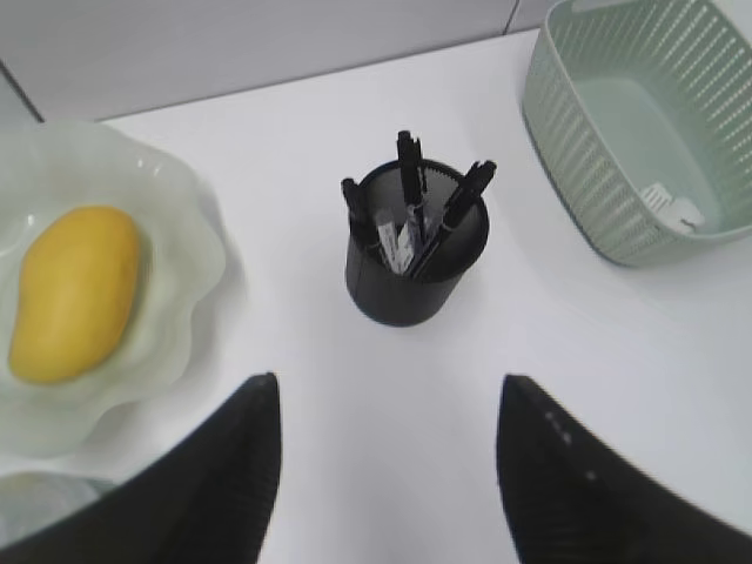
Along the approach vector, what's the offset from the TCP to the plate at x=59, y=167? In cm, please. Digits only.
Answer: 27.9
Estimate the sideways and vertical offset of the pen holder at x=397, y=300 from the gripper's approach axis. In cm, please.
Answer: right: 0.9, then down: 7.2
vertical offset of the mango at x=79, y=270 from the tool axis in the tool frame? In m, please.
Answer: down: 0.053
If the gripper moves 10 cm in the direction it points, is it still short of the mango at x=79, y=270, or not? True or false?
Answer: true
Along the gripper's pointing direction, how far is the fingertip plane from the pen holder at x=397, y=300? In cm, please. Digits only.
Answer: 22.1
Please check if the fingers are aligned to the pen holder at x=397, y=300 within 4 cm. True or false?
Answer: false
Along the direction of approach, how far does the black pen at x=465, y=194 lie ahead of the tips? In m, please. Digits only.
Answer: 0.224
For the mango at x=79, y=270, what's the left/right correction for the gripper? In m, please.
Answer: left: 0.180
